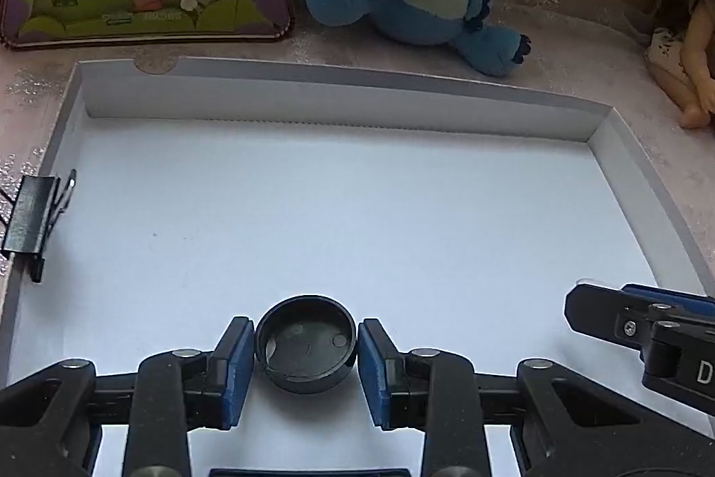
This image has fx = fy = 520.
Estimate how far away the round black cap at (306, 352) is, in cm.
17.0
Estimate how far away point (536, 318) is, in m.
0.206
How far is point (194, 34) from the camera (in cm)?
29.2
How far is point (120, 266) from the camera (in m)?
0.187
